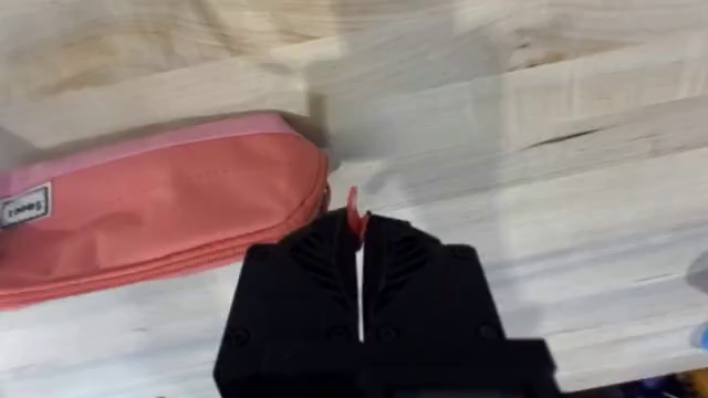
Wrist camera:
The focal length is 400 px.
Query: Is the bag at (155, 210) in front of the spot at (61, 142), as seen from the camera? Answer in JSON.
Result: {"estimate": true}
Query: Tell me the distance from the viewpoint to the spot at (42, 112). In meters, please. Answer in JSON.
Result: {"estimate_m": 0.253}
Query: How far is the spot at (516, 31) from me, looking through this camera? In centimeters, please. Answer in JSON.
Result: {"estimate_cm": 25.3}
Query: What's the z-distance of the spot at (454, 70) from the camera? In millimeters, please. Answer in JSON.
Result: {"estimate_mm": 263}
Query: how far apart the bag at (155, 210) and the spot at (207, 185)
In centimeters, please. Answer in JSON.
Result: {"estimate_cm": 3.1}
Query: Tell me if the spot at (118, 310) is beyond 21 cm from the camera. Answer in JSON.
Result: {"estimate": true}
